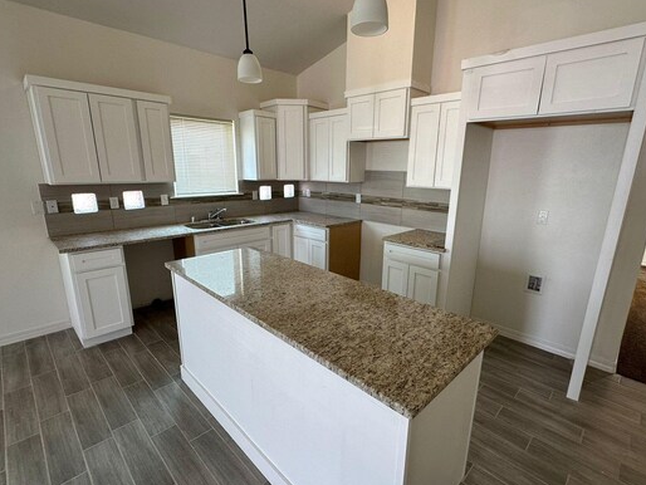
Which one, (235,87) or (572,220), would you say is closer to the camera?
(572,220)

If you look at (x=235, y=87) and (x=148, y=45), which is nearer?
(x=148, y=45)

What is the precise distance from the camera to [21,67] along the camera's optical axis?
2.74 meters

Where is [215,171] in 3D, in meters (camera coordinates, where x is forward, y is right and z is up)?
(4.05, -1.31, 0.87)

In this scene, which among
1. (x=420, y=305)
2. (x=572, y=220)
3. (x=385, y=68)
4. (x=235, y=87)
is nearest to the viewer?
(x=420, y=305)

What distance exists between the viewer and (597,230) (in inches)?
96.2

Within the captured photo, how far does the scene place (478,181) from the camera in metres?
2.82

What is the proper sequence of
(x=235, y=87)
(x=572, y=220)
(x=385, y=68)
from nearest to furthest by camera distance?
1. (x=572, y=220)
2. (x=385, y=68)
3. (x=235, y=87)

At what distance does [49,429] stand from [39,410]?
0.26 m

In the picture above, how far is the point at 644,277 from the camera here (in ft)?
15.2

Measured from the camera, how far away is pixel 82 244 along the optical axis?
2753 mm

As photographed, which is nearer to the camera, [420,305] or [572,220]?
[420,305]

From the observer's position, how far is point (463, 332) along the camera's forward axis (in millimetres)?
1285

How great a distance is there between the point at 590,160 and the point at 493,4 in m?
1.55

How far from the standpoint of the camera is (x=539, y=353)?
9.08ft

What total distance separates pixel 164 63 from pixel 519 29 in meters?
3.35

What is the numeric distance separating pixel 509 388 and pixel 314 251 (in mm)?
2403

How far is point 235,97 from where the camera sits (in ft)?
13.2

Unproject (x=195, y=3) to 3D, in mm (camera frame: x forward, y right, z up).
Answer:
(2959, -1126, 2118)

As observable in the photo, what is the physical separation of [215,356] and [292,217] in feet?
8.15

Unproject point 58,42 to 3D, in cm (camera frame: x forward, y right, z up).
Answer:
(288, -226, 171)

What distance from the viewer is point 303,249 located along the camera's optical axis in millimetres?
4147

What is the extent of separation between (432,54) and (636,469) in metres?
3.47
